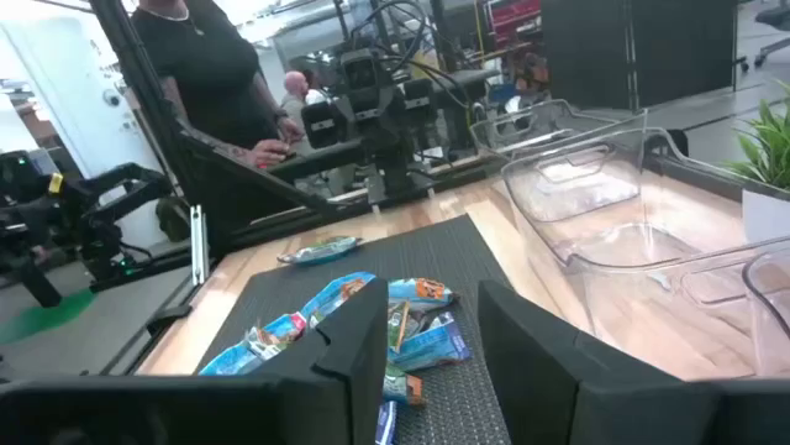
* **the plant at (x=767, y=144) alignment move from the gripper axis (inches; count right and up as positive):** [+11, +0]
